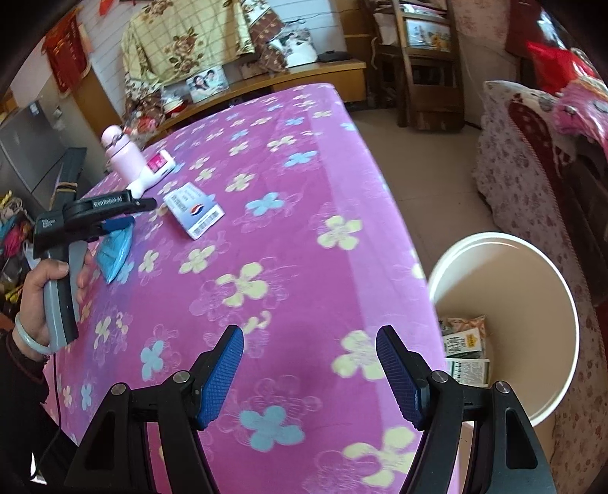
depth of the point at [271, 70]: 102.7 centimeters.
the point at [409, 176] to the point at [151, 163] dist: 91.7 centimeters.
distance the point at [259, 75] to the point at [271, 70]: 16.6 centimeters.
